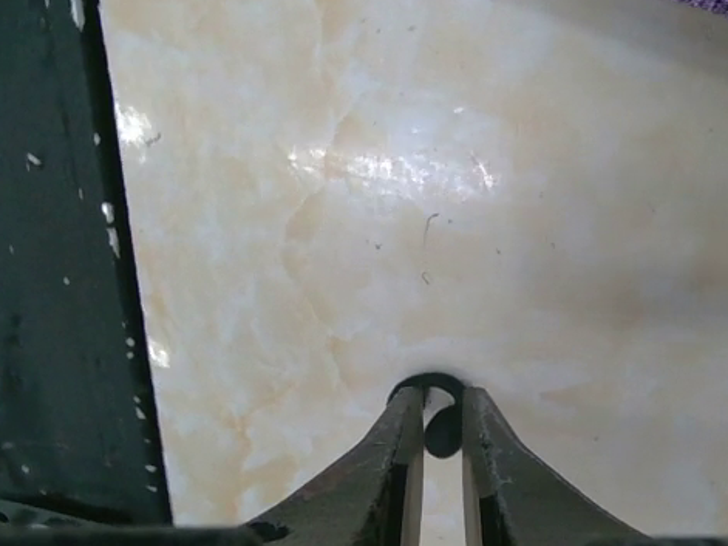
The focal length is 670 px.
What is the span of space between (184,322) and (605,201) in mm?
136

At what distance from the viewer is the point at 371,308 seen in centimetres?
19.7

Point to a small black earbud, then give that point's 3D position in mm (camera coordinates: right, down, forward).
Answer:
(439, 429), at (23, 47, 197)

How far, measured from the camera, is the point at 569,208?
0.540 feet

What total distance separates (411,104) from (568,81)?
3.9 cm

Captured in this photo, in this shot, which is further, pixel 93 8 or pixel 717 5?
pixel 93 8

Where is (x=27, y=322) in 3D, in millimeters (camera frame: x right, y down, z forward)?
(-112, 17, 242)

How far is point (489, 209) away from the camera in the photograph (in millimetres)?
172

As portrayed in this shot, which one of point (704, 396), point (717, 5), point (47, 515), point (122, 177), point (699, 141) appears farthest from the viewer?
point (47, 515)

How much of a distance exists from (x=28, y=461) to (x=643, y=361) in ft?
0.761

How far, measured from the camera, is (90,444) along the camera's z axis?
0.260 meters

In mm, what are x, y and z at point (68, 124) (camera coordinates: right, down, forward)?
(-82, -42, 205)

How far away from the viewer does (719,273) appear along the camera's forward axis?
15.7cm

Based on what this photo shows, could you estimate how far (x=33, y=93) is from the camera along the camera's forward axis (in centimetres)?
20.4

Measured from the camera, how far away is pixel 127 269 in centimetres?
22.3

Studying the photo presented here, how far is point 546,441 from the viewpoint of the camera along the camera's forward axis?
7.69 inches

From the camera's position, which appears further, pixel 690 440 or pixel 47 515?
pixel 47 515

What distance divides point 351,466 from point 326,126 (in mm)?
105
